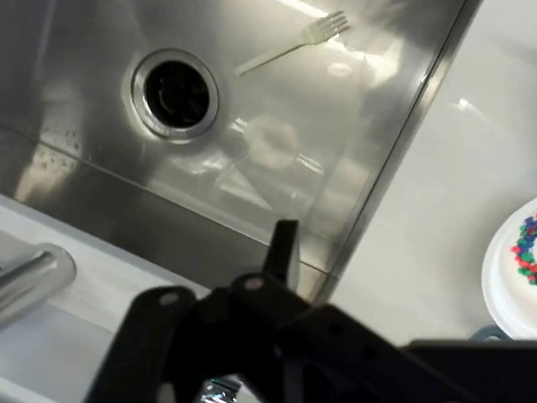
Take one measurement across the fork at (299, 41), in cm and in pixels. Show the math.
Actual span ≈ 15.0 cm
Opposite edges: (237, 75), (346, 17)
Span in pixels = √((346 - 237)² + (75 - 17)²) = 123 px
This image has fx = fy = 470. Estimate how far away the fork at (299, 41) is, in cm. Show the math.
Depth = focal length · actual span / span in pixels = 470 · 15.0 / 123 = 57.3 cm
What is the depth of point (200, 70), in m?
0.59
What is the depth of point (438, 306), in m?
0.46
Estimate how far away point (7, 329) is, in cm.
45.8
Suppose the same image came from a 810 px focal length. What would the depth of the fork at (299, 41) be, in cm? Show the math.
Depth = focal length · actual span / span in pixels = 810 · 15.0 / 123 = 98.8 cm
